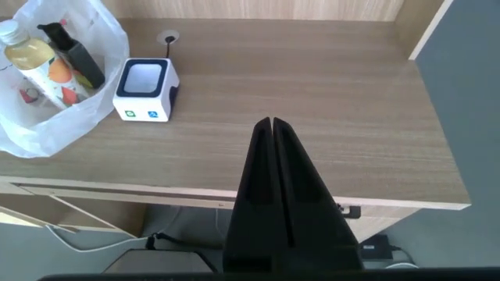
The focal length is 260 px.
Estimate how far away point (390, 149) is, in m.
0.457
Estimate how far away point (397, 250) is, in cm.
103.7
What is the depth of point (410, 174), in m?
0.433
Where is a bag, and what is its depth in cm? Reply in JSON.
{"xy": [39, 128], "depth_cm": 40.8}
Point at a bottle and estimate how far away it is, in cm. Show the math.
Location: (30, 54)
Endpoints: (26, 77), (53, 50)
Span in pixels = √((53 − 26)² + (77 − 50)²) = 38 px
True span ≈ 6.3 cm
Depth = focal length × true span ÷ span in pixels = 260 × 6.3 ÷ 38 = 43.1 cm
